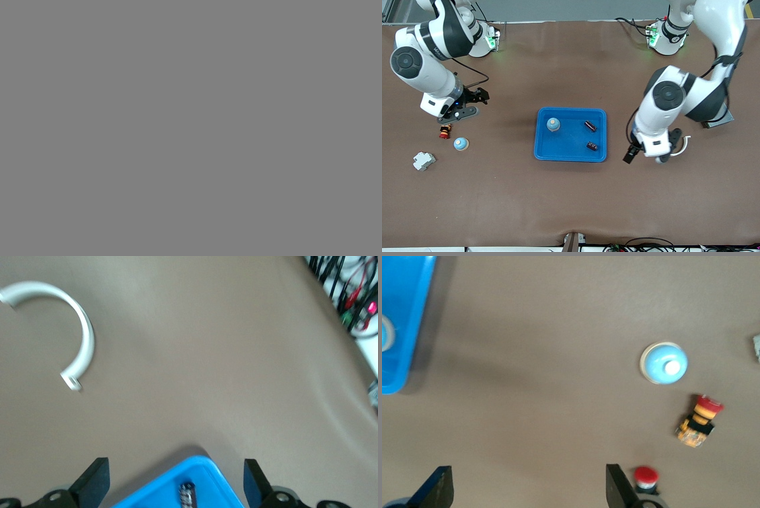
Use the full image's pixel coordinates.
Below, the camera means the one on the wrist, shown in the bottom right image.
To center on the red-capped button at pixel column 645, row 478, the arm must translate right.
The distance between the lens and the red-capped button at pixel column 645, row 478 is 0.426 meters.
